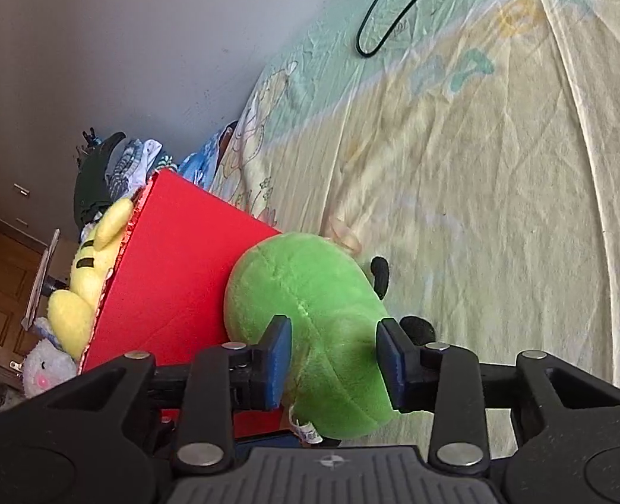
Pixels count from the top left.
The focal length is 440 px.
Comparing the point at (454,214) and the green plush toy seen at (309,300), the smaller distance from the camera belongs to the green plush toy seen at (309,300).
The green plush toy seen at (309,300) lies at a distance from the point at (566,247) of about 4.2in.
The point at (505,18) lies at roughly 10.0in from the camera.
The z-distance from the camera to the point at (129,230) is 9.5in.
